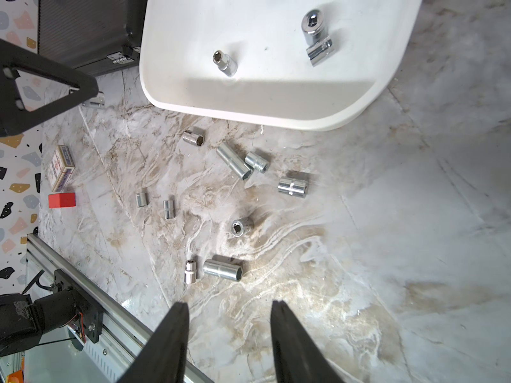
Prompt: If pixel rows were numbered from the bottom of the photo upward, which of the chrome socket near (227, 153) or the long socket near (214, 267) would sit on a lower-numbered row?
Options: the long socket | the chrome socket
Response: the long socket

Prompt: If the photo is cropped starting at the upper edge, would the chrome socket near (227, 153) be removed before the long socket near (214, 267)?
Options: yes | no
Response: yes

